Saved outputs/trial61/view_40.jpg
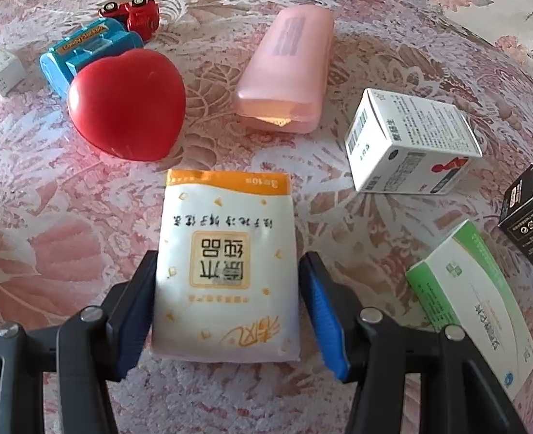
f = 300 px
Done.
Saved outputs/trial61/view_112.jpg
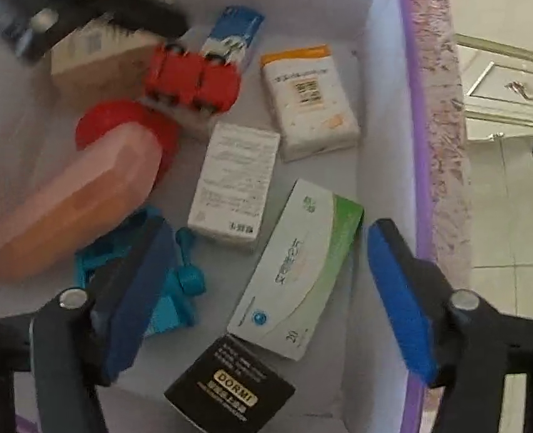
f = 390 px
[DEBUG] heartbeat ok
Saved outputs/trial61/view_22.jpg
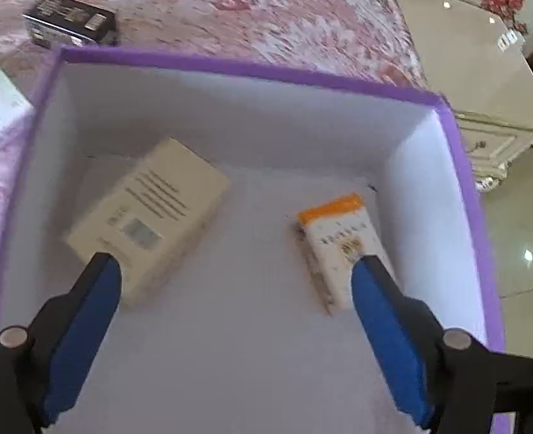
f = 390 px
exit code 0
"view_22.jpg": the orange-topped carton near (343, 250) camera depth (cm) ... 26.1
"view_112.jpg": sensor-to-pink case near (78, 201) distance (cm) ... 15.6
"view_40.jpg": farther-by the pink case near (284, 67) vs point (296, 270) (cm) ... 4.7
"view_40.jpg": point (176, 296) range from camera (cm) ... 9.1
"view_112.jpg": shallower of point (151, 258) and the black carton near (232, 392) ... point (151, 258)
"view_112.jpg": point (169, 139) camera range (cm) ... 22.4
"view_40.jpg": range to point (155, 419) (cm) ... 9.4
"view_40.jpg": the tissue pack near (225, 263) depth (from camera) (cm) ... 9.8
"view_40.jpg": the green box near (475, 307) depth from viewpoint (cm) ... 11.4
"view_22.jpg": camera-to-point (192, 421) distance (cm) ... 22.5
